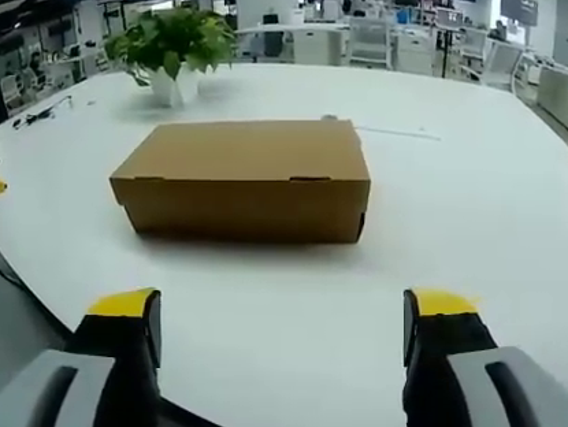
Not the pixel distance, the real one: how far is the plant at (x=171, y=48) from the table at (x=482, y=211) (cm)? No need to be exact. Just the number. 76
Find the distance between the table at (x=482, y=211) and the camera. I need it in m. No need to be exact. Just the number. 0.35
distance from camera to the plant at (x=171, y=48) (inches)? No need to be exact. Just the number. 24
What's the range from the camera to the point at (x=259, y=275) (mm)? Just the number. 308
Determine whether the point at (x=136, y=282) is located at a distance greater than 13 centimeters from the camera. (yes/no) Yes.
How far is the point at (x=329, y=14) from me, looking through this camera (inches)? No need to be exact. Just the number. 177
